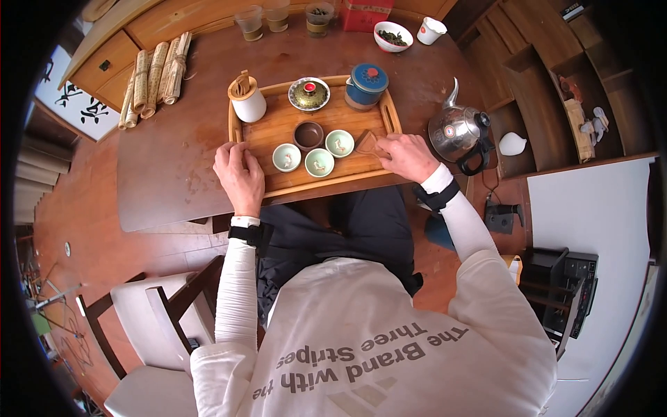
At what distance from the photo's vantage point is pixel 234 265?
31.0cm

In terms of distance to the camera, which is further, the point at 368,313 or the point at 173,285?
the point at 173,285

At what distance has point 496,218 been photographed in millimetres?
1291

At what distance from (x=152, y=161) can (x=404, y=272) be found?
2.447ft

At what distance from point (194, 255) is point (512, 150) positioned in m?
2.359

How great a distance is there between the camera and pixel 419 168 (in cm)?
35.3

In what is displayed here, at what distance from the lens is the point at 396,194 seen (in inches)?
23.12

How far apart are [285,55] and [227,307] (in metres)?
0.594

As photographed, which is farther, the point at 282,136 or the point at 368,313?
the point at 282,136

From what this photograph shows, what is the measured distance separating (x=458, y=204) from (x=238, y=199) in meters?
0.390

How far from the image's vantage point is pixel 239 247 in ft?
1.063

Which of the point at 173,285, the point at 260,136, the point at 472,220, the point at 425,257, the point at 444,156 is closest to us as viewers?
the point at 472,220

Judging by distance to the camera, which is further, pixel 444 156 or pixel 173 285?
pixel 173 285

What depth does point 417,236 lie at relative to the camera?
1161mm

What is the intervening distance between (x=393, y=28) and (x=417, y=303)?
1416mm

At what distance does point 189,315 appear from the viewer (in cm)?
56.4

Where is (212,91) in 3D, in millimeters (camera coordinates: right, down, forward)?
(-326, -311, 421)

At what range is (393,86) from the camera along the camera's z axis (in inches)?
19.11

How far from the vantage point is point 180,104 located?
40.7 cm

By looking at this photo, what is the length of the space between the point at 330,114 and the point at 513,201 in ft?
5.510

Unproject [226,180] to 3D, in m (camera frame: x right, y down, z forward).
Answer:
(-0.193, -0.053, 0.333)

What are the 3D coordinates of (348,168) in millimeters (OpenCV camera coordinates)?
(21, -90, 450)

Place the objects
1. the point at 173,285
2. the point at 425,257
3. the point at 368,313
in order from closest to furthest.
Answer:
the point at 368,313 < the point at 173,285 < the point at 425,257
